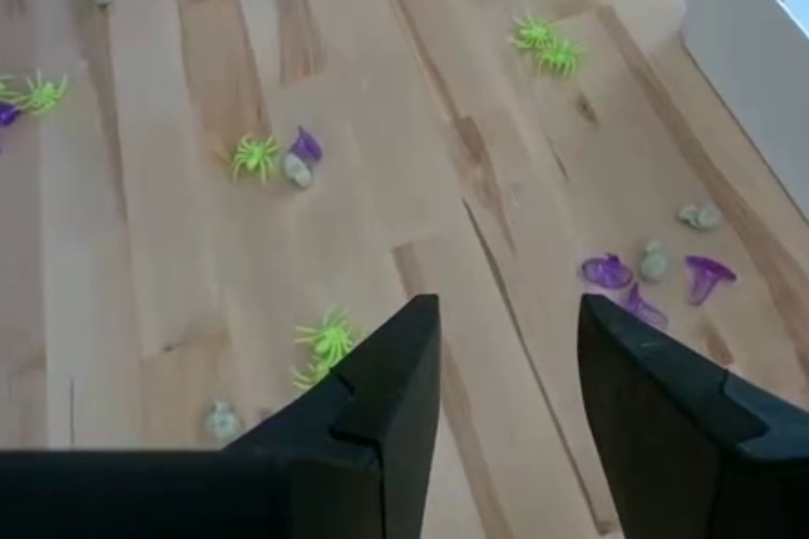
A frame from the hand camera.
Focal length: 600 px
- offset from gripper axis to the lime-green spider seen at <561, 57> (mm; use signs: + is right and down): 46, -26
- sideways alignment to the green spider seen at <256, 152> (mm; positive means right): -129
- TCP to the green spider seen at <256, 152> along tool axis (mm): 231
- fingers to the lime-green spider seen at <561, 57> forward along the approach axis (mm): 268
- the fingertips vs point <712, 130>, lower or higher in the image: lower
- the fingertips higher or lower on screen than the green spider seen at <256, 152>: lower
